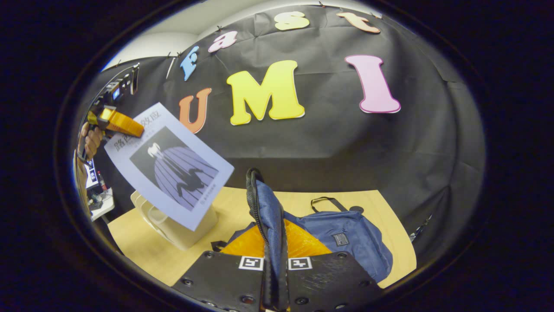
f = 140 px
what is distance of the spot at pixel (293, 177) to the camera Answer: roughly 60.9 cm
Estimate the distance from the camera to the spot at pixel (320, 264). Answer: roughly 6.1 cm
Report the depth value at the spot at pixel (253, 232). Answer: roughly 11.7 cm
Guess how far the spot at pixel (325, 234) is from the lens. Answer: roughly 29.4 cm
